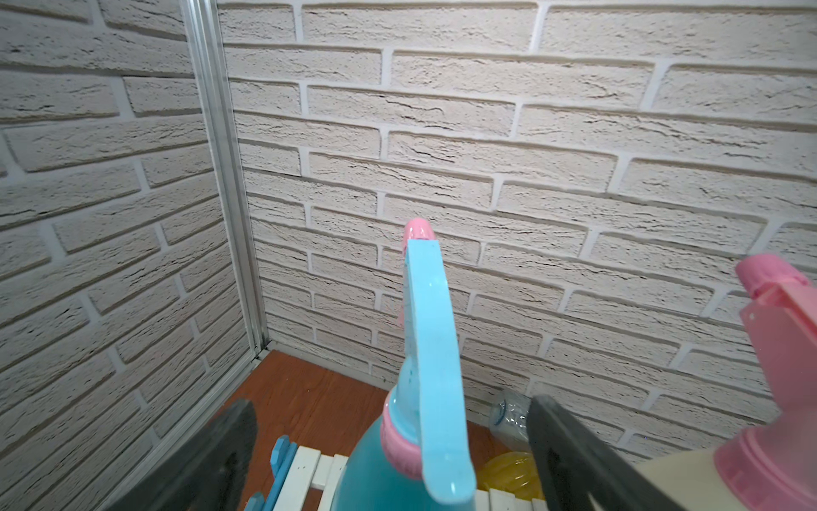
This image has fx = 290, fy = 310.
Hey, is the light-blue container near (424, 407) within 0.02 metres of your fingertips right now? no
